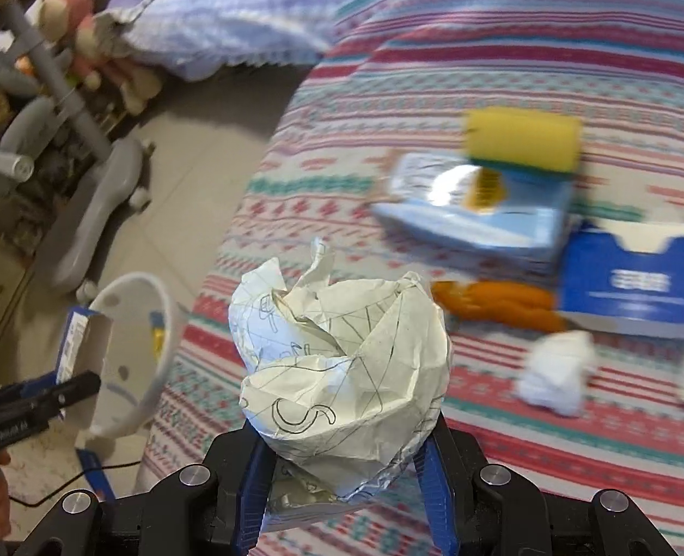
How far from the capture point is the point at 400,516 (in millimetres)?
176

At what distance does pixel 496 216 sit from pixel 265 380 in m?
0.131

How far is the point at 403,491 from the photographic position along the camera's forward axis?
18.2 cm

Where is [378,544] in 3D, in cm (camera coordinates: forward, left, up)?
(17.3, -2.1, -15.5)

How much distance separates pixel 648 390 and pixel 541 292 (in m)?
0.089

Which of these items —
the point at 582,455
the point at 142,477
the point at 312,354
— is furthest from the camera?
the point at 142,477

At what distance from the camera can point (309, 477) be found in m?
0.093

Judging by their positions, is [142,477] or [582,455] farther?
[142,477]

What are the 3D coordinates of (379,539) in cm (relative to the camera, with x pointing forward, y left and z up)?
(17.4, -2.2, -15.2)

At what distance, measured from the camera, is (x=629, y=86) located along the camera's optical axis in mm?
183

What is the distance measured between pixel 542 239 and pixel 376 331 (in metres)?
0.106

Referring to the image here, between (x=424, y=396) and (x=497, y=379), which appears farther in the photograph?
(x=497, y=379)

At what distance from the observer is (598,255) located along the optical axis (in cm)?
14.9

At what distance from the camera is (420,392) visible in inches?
3.49

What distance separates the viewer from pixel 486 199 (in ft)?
0.547

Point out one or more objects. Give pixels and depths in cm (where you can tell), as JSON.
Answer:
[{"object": "orange wrapper", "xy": [498, 303], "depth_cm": 17.5}, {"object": "box", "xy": [84, 342]}, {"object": "dark blue carton", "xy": [645, 287], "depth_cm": 13.1}, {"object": "striped bedspread", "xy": [595, 453], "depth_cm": 14.3}, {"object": "light blue packet", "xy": [476, 216], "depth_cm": 16.6}, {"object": "bin", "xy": [165, 325]}]

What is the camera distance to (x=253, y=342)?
0.328 ft
